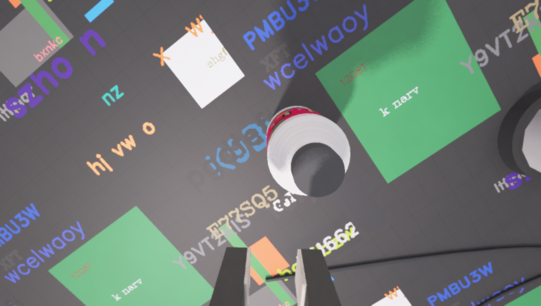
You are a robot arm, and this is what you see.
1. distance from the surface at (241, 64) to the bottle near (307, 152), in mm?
~135 mm
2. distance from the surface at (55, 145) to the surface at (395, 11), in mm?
~340 mm
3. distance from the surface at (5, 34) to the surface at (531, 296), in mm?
~607 mm
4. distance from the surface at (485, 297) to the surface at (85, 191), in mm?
~457 mm
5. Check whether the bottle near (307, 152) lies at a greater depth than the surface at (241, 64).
Nope
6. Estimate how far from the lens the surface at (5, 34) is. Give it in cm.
I'd estimate 24.2 cm.
